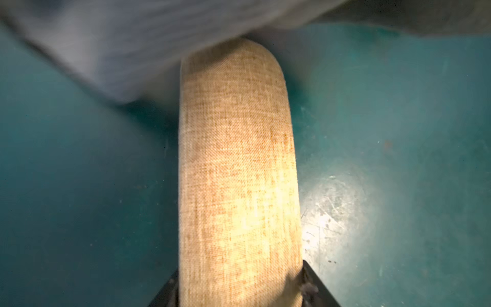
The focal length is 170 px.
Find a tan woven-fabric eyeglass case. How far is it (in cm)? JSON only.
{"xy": [241, 231], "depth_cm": 7.0}
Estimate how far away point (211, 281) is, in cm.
6.5
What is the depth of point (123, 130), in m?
0.12
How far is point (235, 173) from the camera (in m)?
0.07
